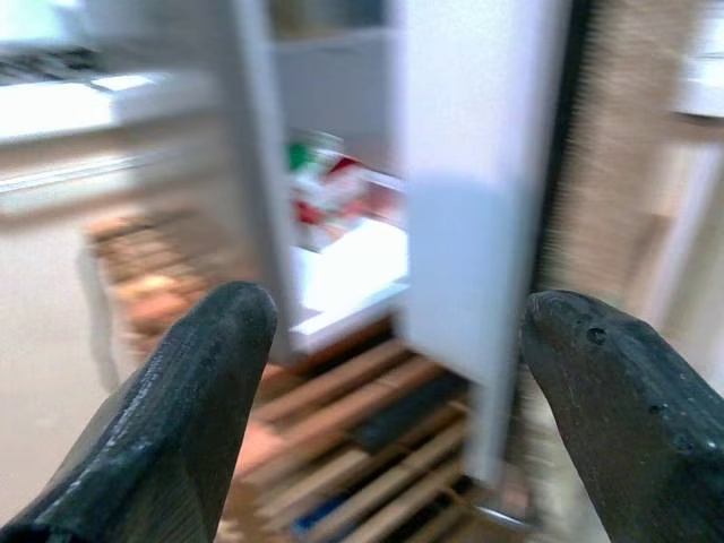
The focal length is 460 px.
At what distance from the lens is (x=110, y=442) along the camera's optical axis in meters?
0.055

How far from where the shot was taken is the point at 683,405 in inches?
2.38

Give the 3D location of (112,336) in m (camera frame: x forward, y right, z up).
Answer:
(0.697, -0.384, -0.110)

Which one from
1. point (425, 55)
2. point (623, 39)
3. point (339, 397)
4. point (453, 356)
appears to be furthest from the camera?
point (339, 397)

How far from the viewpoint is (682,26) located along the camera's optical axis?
0.133m

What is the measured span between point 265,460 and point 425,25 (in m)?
0.269

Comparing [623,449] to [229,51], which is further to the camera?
[229,51]

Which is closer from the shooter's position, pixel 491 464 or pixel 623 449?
pixel 623 449

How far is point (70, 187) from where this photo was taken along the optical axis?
1.987ft

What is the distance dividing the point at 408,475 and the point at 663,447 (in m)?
0.483

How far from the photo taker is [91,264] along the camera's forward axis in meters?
0.649

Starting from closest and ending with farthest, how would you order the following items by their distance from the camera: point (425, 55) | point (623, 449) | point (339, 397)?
point (623, 449) → point (425, 55) → point (339, 397)

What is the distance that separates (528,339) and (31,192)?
0.672m

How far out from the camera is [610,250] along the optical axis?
16.7cm

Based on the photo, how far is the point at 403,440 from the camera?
0.522 meters

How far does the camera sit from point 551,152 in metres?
0.166

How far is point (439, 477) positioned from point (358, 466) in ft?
0.293

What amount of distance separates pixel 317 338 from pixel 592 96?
279 mm

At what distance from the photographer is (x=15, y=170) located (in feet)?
1.852

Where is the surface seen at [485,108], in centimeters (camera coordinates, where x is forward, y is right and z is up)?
(18.6, 4.9, 6.3)

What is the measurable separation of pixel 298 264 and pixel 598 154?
0.232 metres

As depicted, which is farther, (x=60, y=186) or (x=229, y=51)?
(x=60, y=186)

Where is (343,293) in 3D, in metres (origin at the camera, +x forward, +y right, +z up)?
(0.394, -0.018, -0.025)
